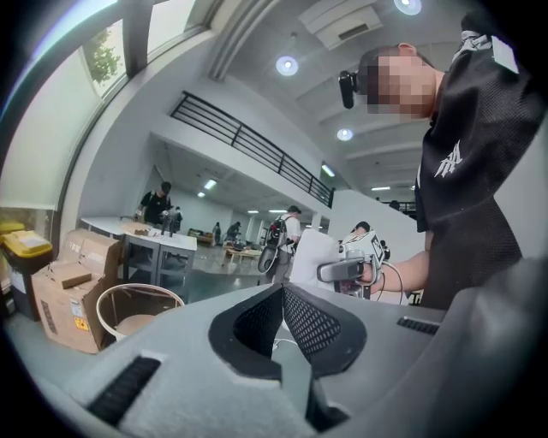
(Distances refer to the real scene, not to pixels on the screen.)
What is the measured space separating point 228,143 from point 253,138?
75.8 cm

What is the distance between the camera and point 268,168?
3.52 metres

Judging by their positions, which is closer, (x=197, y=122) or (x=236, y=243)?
(x=197, y=122)

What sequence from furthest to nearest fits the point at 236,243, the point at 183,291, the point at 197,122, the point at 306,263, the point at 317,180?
the point at 317,180 > the point at 236,243 > the point at 197,122 > the point at 183,291 > the point at 306,263

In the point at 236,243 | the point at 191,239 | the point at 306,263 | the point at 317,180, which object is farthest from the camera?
the point at 317,180

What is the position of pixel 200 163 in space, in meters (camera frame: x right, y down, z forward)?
(-2.382, -1.691, 3.512)

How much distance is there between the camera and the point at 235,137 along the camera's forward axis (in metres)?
3.02

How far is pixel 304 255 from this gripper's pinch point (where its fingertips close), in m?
0.09

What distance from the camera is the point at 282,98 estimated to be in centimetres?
371.6

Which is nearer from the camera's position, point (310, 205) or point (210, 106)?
point (210, 106)

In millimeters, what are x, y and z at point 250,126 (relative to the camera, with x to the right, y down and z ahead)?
(-784, -2719, 3300)

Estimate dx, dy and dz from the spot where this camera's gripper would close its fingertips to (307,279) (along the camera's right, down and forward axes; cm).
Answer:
(3.9, 4.1, 7.1)

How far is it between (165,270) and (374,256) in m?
1.84

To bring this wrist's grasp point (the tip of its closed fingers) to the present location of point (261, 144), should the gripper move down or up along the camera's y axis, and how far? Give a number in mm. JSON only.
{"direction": "up", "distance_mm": 2222}

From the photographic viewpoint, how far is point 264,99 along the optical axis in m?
3.40

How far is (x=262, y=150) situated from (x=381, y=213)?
4.81 metres

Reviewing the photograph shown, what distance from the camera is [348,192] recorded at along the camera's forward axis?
551.0 cm

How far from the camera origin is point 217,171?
3891mm

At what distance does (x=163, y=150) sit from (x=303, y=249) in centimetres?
471.6

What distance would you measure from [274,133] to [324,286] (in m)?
4.71

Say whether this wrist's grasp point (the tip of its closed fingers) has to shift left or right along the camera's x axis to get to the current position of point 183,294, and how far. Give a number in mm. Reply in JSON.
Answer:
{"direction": "left", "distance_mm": 1175}

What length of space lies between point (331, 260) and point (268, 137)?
4.42 metres

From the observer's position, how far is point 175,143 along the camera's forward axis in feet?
6.75

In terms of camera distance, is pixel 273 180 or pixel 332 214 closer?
pixel 273 180

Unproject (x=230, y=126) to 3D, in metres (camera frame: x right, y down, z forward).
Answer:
(-1.234, -2.453, 2.903)

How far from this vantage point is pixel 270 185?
361.1 centimetres

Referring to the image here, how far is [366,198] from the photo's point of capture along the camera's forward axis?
472.6cm
